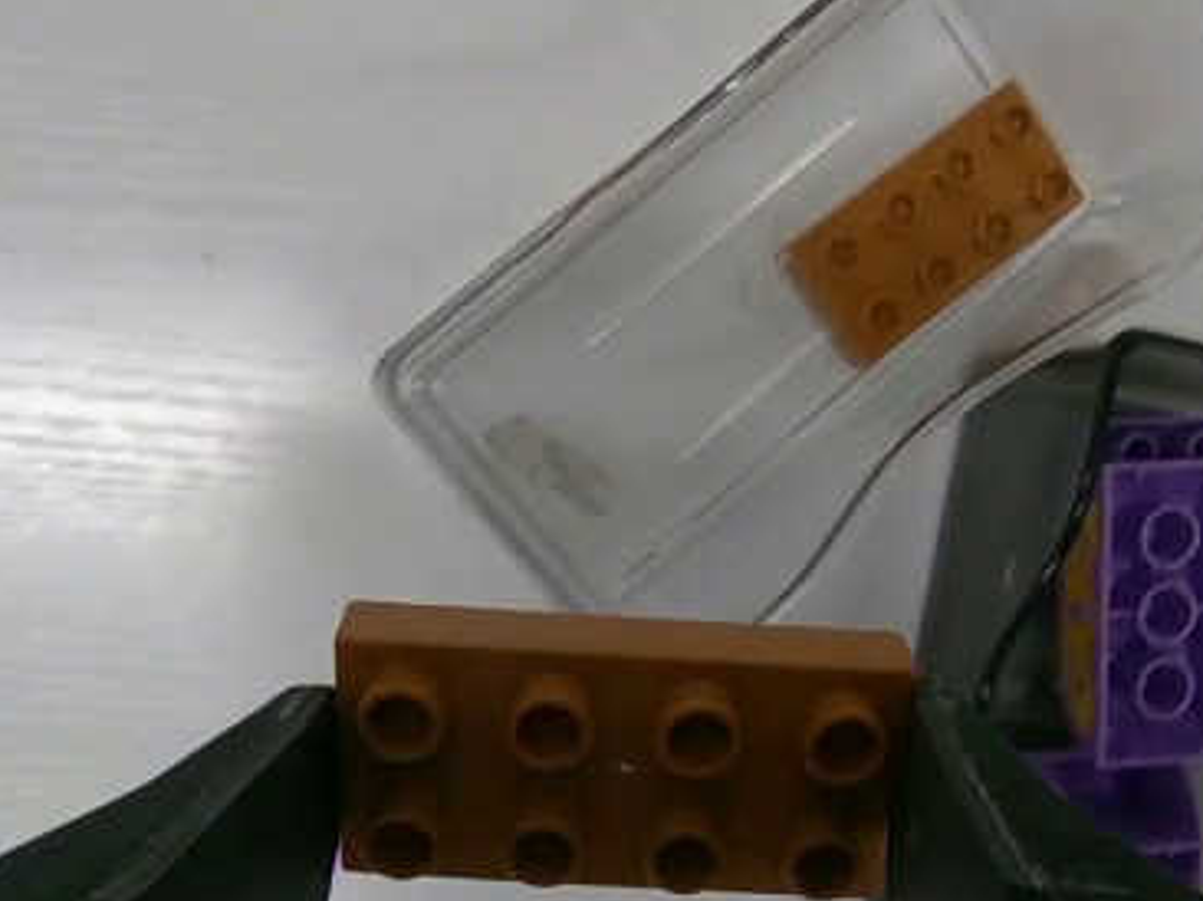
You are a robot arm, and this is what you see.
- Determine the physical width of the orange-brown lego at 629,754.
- 30 mm
